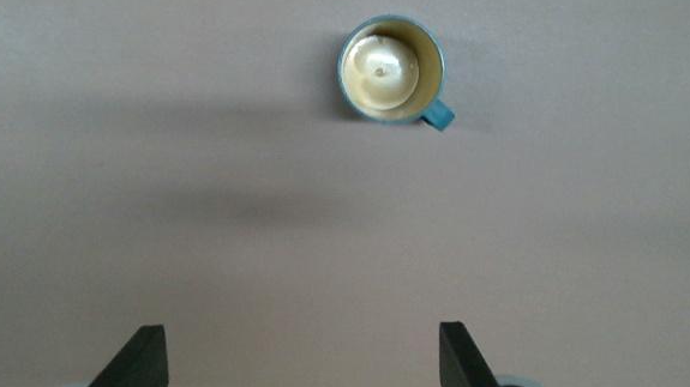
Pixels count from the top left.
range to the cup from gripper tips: 0.32 metres.
